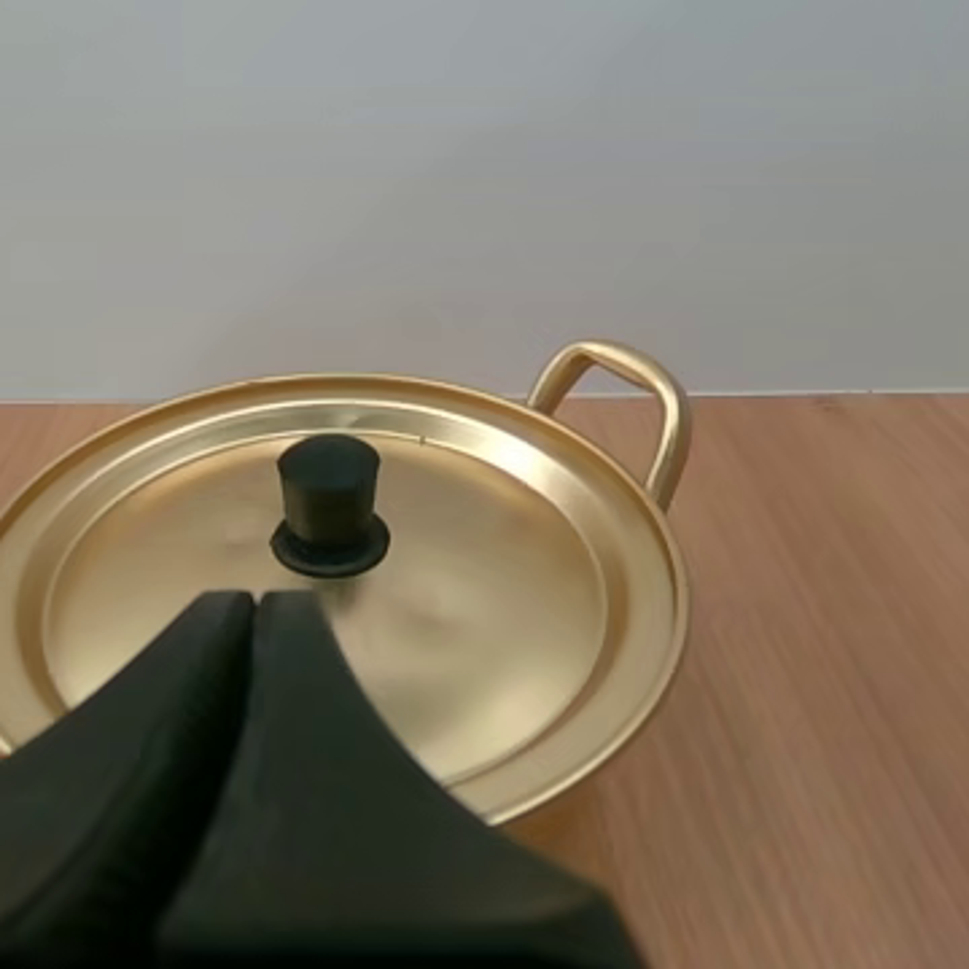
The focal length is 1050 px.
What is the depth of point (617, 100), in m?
0.380
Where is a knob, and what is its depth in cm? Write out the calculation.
Location: (332, 504)
Edges: (329, 434), (329, 577)
Apparent size = 577 - 434 = 143 px
Real size ≈ 3.2 cm
Depth = focal length · real size / apparent size = 1050 · 3.2 / 143 = 23.5 cm
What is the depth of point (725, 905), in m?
0.243
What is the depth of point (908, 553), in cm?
35.5
